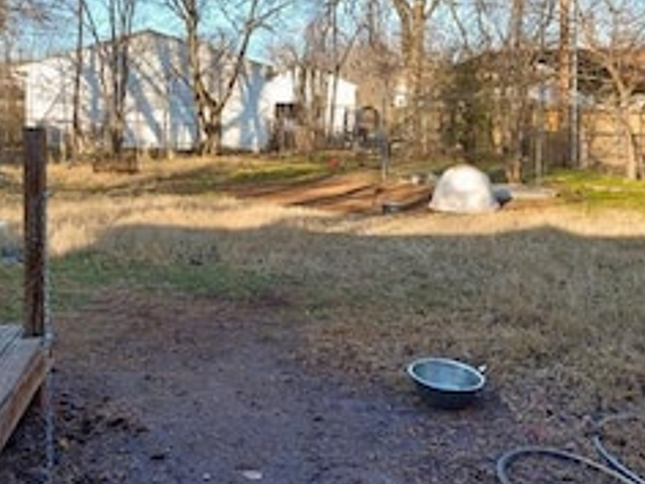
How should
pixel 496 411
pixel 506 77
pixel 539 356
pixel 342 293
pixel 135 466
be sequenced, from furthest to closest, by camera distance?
pixel 506 77 > pixel 342 293 > pixel 539 356 > pixel 496 411 > pixel 135 466

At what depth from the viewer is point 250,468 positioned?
319cm

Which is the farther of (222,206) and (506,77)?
(506,77)

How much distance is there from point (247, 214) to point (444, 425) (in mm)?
6885

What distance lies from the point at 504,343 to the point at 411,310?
895 mm

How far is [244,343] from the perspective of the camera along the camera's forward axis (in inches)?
188

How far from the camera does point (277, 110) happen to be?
27.2 m

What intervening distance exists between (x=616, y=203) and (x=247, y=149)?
1550cm

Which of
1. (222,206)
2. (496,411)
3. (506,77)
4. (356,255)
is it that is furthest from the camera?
(506,77)

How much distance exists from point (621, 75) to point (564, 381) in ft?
43.5

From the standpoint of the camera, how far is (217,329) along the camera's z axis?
5.03 m

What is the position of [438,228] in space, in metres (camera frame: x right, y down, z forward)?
(1.27, -0.19, 9.67)

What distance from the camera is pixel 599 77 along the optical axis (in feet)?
54.8

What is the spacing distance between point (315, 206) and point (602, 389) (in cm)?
815

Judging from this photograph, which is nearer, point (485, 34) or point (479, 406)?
point (479, 406)

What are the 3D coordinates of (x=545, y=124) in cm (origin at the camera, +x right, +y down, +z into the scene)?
(430, -235, 1686)

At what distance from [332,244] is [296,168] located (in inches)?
409

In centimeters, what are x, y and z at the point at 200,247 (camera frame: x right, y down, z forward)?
(-109, 3, 758)

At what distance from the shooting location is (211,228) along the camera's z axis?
901 cm

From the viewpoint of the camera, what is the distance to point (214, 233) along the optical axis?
8.59m

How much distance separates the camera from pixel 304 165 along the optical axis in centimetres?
1896

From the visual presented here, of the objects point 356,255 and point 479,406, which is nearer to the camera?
point 479,406

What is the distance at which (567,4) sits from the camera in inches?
539
